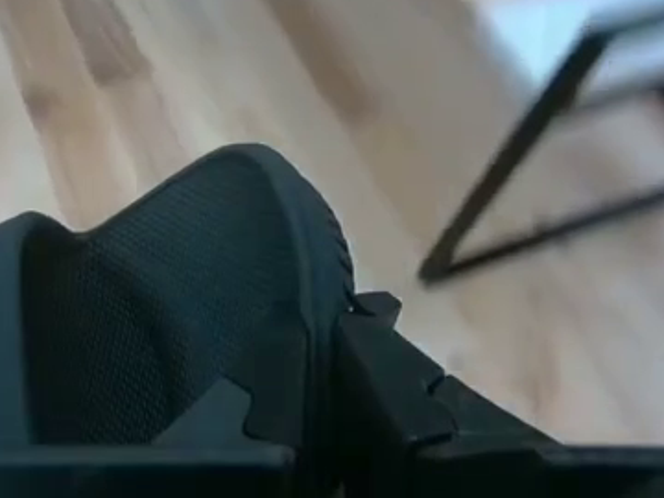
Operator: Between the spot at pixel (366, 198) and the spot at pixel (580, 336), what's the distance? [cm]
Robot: Estimated: 13.8 centimetres.
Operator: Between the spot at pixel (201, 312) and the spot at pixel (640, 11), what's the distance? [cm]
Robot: Estimated: 17.3 centimetres.
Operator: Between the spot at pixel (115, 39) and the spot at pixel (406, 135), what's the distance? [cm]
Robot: Estimated: 20.2 centimetres.
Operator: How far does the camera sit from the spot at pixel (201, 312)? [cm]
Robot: About 11.8 centimetres.
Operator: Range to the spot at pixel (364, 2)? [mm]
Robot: Close to 438 millimetres.
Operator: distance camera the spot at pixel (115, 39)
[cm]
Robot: The camera is 37.8 centimetres from the spot at pixel (115, 39).
